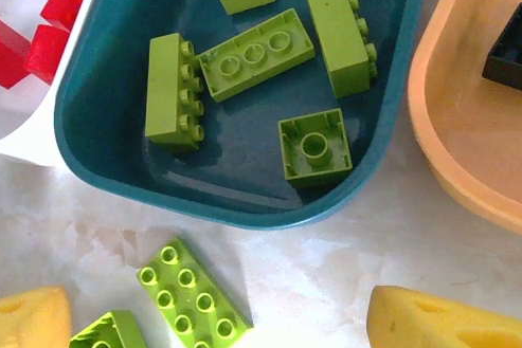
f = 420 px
To grab the green lego at (349,56), should the gripper head right or left in the camera's view?
Right

Could a small leftward step, from the camera's view, help line the gripper up with the green lego at (349,56)?
No

